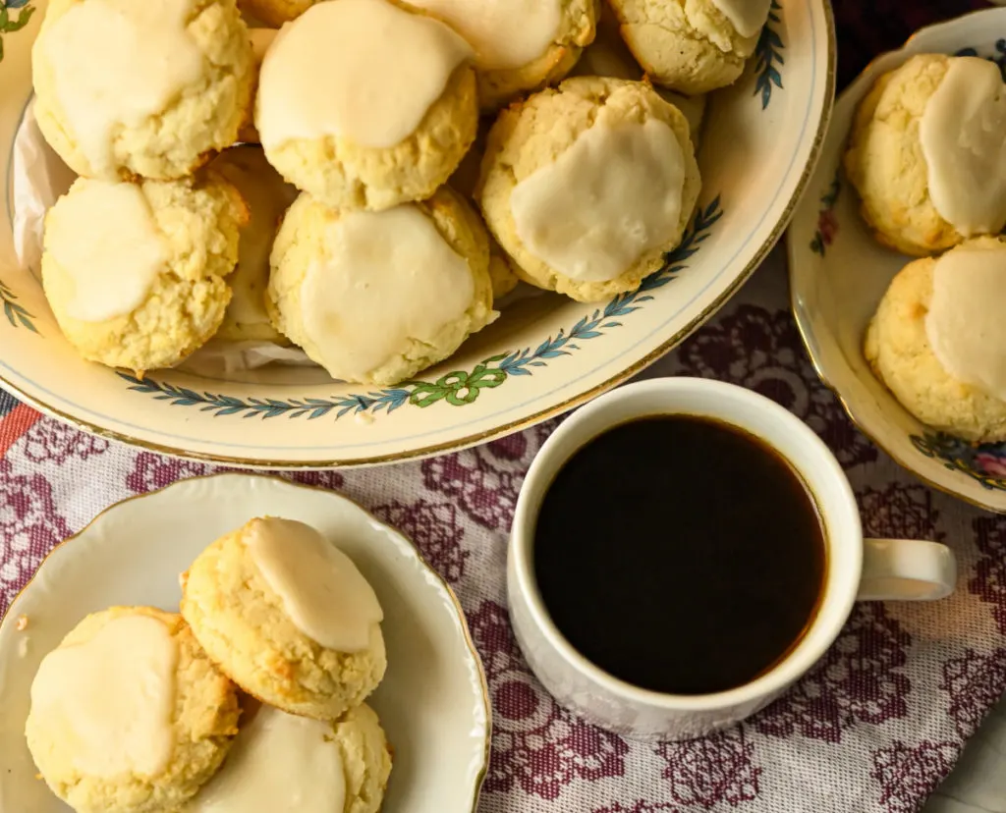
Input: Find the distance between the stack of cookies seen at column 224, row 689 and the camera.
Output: About 0.349m
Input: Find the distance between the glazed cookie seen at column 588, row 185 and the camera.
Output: About 0.342m
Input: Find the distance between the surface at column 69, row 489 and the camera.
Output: About 0.404m
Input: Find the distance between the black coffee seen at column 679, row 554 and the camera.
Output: About 0.351m
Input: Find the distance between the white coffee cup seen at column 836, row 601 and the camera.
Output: About 0.329m
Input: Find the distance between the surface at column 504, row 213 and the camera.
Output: About 0.348m
